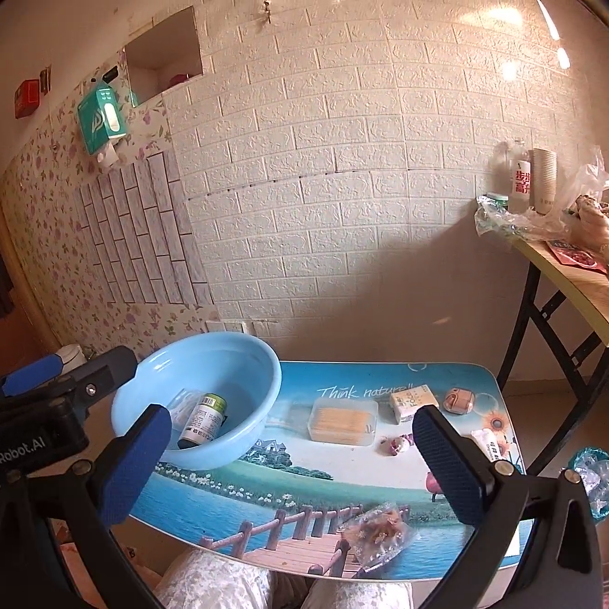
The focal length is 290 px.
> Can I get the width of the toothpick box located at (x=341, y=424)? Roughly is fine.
0.10 m.
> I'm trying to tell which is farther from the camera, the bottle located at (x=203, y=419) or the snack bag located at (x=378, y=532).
The bottle.
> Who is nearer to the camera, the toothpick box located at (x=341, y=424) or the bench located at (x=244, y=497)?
The bench.
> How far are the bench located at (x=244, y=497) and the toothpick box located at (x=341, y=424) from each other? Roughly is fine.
0.17 m.
